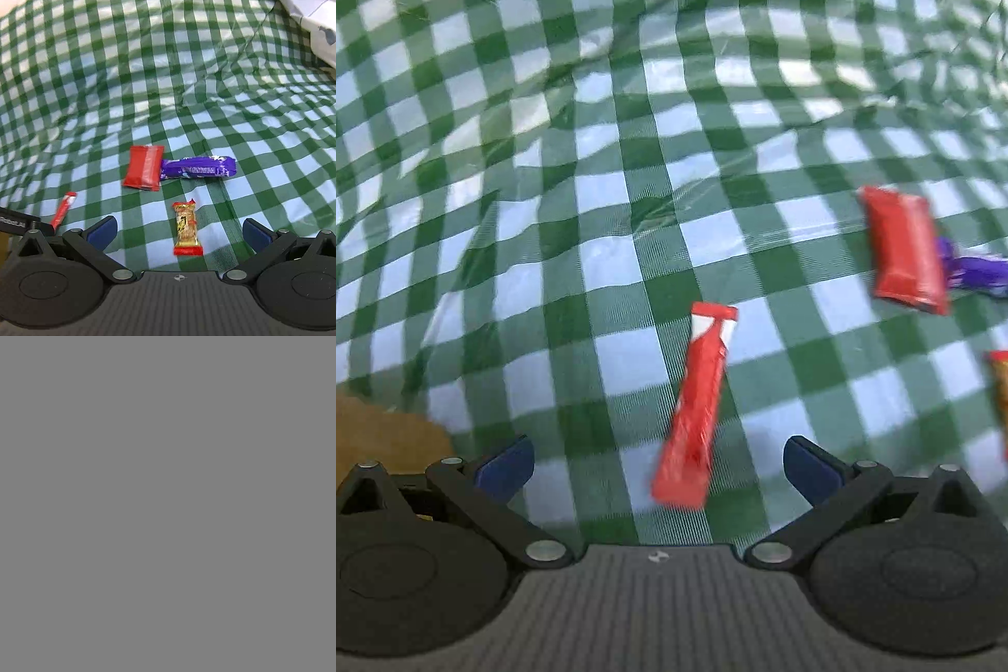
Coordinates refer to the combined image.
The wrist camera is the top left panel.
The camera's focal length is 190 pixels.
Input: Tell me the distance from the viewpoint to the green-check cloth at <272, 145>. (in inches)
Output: 11 inches
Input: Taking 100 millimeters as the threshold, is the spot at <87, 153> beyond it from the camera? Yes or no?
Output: yes
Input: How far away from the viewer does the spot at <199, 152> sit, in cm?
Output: 29 centimeters
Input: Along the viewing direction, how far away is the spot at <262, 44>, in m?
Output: 0.42 meters
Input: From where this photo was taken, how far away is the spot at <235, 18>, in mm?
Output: 383 millimeters
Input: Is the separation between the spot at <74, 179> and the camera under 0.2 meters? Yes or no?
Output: no
